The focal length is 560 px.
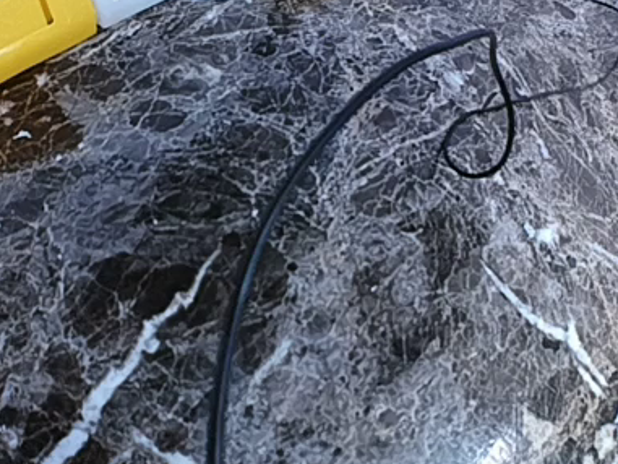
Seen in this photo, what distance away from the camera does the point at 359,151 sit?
205 mm

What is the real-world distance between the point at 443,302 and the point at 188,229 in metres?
0.089

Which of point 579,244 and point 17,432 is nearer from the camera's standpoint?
point 17,432

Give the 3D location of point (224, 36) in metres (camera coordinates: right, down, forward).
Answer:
(-0.033, -0.079, 0.213)

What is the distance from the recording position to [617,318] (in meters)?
0.207

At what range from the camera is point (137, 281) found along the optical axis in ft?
0.526

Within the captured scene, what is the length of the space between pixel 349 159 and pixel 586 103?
152 millimetres

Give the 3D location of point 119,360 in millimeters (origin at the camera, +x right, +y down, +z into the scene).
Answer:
(-53, 37, 148)

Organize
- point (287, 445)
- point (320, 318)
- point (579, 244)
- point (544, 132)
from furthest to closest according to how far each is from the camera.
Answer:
point (544, 132) → point (579, 244) → point (320, 318) → point (287, 445)

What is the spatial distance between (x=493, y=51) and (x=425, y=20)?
0.038 meters

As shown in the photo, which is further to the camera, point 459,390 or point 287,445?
point 459,390

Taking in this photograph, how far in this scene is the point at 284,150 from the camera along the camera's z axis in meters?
0.196

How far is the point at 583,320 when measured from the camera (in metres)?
0.202

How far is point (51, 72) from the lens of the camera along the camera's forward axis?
7.20 inches

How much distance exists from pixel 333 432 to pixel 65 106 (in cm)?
14.0

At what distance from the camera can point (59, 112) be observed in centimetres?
17.7

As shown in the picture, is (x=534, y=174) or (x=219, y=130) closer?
(x=219, y=130)

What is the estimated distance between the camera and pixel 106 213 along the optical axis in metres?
0.166

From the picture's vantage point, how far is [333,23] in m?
0.234

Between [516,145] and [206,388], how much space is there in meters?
0.166

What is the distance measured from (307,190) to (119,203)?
0.209ft

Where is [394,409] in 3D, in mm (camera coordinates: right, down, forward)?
(27, 55, 165)

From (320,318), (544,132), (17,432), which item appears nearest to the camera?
(17,432)
